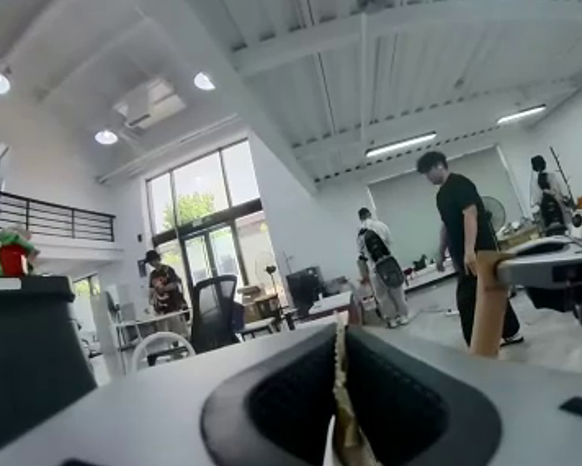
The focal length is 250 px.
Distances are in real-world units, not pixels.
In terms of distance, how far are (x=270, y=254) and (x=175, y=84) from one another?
177.55 inches

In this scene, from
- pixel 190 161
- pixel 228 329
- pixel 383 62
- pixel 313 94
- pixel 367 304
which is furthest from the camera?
pixel 190 161

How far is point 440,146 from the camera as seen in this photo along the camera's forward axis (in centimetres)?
482.0

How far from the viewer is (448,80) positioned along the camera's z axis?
96.38 inches

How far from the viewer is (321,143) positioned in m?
3.523

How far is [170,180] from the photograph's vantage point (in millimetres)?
7033

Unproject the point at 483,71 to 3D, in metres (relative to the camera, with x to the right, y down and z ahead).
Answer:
(2.510, -2.160, 2.244)

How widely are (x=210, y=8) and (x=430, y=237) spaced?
5425mm

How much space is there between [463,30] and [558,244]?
2.845 m

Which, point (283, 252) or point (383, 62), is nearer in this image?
point (383, 62)

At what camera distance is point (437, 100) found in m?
2.916

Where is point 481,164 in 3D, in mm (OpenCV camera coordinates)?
(4481, -1579, 4612)

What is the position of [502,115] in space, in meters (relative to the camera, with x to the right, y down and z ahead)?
(3.592, -1.996, 2.976)

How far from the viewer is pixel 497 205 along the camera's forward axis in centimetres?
373.7

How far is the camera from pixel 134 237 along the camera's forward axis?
6950 mm

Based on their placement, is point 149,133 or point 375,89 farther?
point 149,133

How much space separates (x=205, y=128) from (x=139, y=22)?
2.843 m

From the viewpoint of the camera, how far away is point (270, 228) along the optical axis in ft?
18.732

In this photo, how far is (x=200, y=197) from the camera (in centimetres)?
664.2

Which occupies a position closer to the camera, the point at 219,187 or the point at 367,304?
the point at 367,304

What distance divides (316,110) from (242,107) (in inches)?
42.50

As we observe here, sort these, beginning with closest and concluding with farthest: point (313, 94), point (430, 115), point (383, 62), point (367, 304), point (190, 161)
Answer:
point (383, 62)
point (313, 94)
point (430, 115)
point (367, 304)
point (190, 161)

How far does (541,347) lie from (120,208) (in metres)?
9.529
